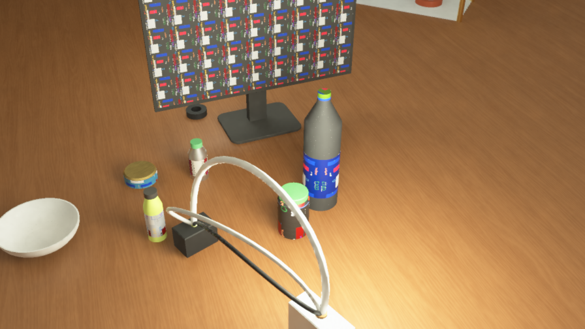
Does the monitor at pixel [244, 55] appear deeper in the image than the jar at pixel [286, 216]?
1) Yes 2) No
1

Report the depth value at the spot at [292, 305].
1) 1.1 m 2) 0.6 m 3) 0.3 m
1

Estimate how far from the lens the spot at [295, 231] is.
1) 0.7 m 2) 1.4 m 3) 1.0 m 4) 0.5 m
2

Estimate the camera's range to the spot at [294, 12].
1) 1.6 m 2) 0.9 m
1

